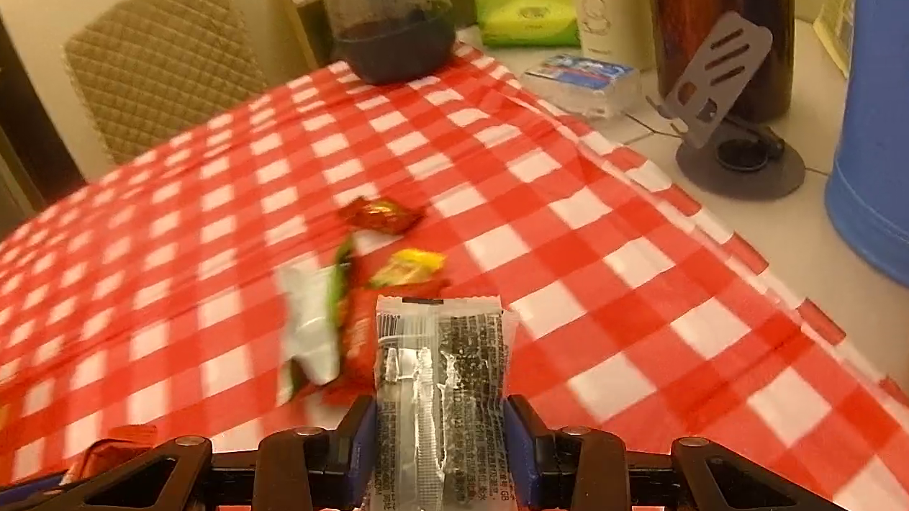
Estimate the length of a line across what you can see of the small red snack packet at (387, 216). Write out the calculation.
Physical size ≈ 5.0 cm
Edges: (341, 208), (417, 221)
Apparent size = √((417 − 341)² + (221 − 208)²) = 77 px
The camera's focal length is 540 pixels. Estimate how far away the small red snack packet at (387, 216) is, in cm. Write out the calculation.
Distance = focal length × physical size / apparent size = 540 × 5.0 / 77 = 35.1 cm
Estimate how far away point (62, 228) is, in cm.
51.8
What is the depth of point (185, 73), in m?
1.052
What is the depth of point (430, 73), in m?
0.524
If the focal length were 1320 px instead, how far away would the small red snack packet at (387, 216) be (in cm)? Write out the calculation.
Distance = focal length × physical size / apparent size = 1320 × 5.0 / 77 = 85.7 cm
